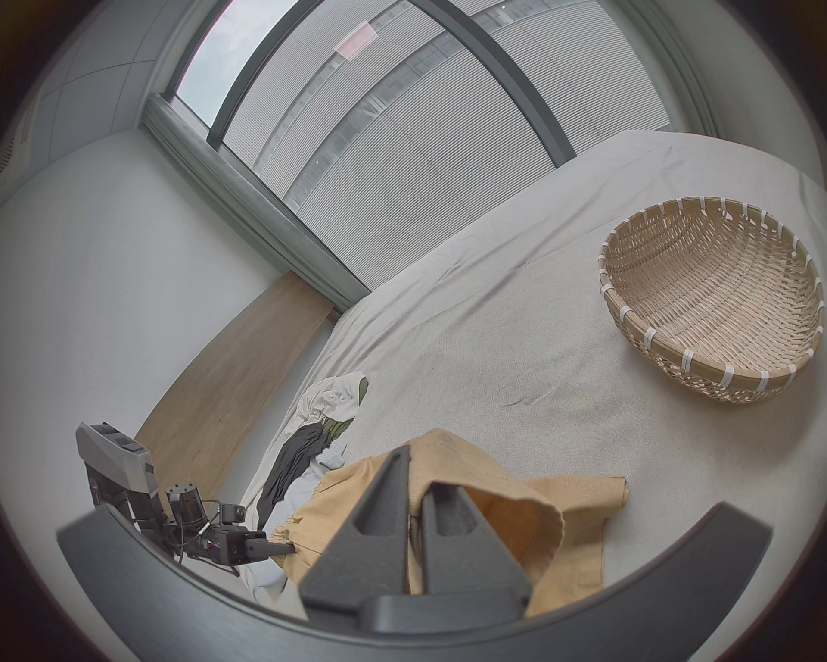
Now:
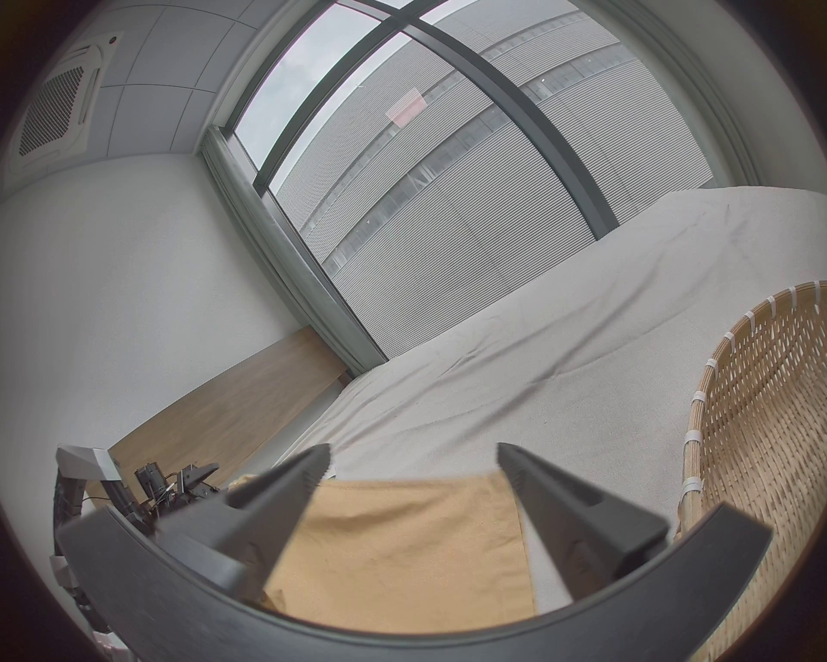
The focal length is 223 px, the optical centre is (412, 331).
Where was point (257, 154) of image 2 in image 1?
[205, 111]
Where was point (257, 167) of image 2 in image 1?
[208, 124]
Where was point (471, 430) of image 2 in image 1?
[472, 308]
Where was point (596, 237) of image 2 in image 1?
[555, 164]
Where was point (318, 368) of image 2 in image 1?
[308, 309]
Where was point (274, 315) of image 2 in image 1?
[253, 268]
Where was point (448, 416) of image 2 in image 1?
[451, 306]
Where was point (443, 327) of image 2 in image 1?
[420, 252]
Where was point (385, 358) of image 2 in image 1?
[369, 288]
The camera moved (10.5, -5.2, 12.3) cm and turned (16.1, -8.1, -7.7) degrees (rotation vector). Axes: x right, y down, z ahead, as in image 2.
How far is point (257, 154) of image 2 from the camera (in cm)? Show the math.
Same point in image 1: (205, 111)
Lens distortion: too large to triangulate
Depth ≈ 126.0 cm
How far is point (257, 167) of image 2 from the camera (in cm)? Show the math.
Same point in image 1: (208, 124)
Lens distortion: too large to triangulate
Depth ≈ 130.0 cm
